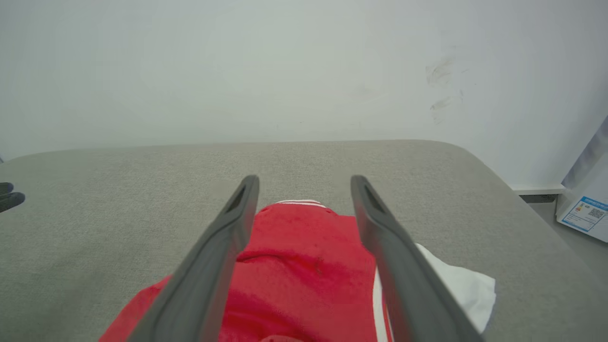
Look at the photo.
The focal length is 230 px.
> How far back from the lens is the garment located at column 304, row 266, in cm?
about 23.0 centimetres
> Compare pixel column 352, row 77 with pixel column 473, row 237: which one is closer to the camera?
pixel column 473, row 237
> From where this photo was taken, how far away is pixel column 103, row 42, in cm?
about 54.0 centimetres
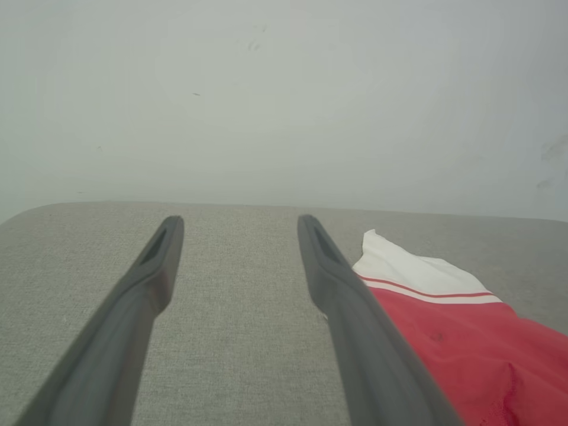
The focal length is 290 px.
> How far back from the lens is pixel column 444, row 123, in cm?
about 65.2 centimetres
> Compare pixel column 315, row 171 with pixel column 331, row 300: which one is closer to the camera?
pixel column 331, row 300
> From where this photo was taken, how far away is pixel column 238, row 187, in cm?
about 65.1 centimetres
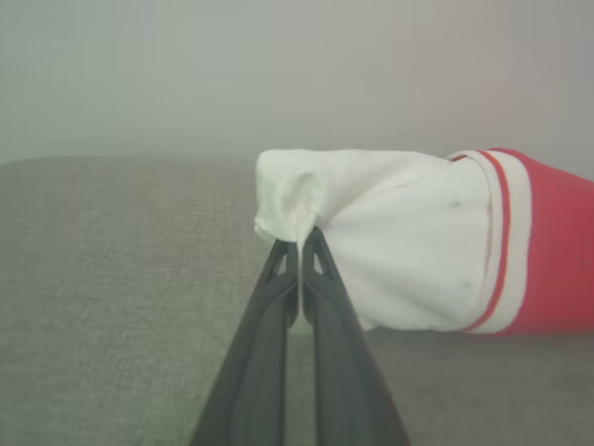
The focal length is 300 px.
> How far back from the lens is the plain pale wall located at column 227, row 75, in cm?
about 36.3 centimetres
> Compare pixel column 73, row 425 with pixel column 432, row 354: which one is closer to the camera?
pixel column 73, row 425
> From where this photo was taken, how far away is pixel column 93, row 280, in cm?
about 19.3 centimetres
